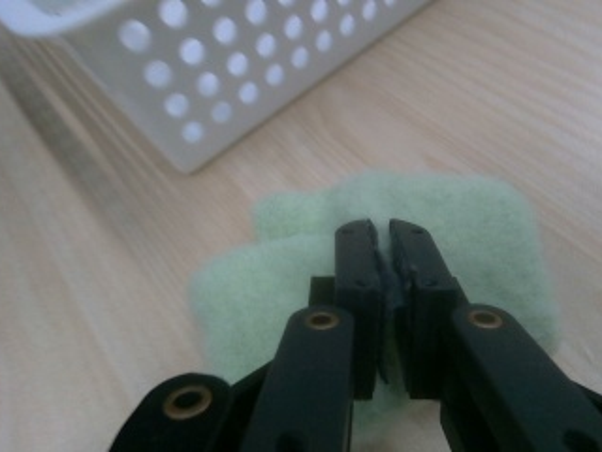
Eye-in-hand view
how far away is the perforated basket seen at (224, 85) from the camera in this shot
(Unit: m) Just the number.
0.173
Please report the distance between the lens and the green cloth seen at (253, 290). (Unit: m) Just the number.
0.139
Estimate the camera's range to the spot at (239, 117). (Unit: m) Just the number.
0.190
Which of the spot at (61, 80) and the spot at (271, 234) is at the greater distance from the camera?
spot at (61, 80)
Along the viewing direction, how far away is the spot at (437, 159) in m? Just the number.
0.174
In this picture, how far from the camera is the spot at (441, 151) in m? Just the number.
0.176
